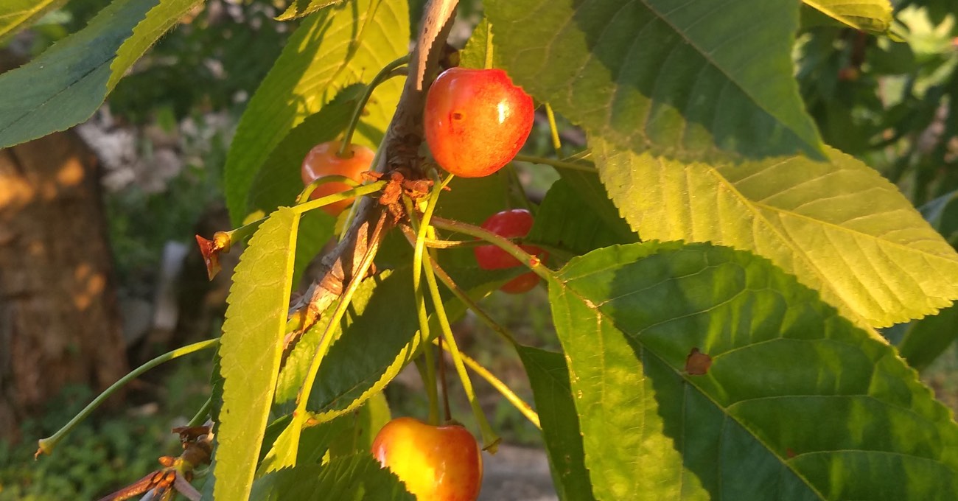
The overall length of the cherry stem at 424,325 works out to 1.7 in.
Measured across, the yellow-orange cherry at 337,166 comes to 0.7 in.
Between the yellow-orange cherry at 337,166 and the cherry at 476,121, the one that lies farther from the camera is the yellow-orange cherry.
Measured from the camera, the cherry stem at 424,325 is 7.4 in away.
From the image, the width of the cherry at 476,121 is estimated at 0.8 in.
